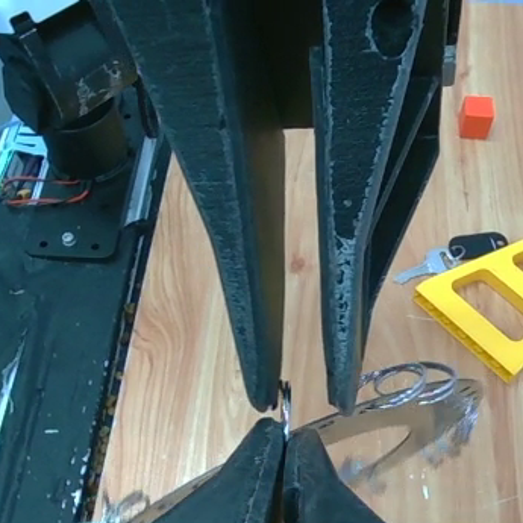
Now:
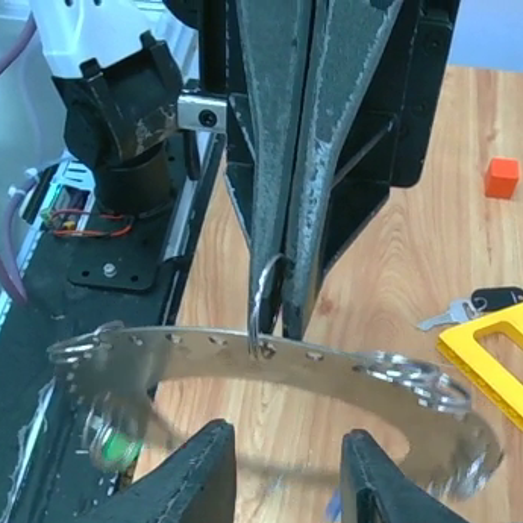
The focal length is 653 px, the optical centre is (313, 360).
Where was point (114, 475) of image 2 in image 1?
[86, 452]
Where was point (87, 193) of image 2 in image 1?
[40, 158]
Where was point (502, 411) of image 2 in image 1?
[484, 363]
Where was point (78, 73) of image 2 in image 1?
[9, 28]
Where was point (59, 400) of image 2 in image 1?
[25, 380]
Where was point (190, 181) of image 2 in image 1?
[148, 139]
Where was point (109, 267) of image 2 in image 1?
[68, 236]
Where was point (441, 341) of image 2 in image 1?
[419, 294]
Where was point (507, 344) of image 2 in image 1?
[487, 293]
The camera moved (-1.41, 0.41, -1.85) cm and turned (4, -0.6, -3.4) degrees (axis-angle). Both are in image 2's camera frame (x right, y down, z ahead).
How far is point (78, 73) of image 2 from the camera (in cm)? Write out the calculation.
Same point in image 1: (9, 28)
Lens distortion: small
Corrected for the turn = (9, 28) rotated by (-4, 0.6, 3.4) degrees = (45, 68)
Parallax in x = 45 - 78 = -33 px
Pixels from centre = 45 - 313 = -268 px
Depth = (focal length * move right - pixels from centre * move ahead) / parallax = (653 * (-1.41) - (-268) * (-1.85)) / (-33) = (-920.73 - 495.8) / (-33) = -1416.53 / (-33) = 42.9 cm
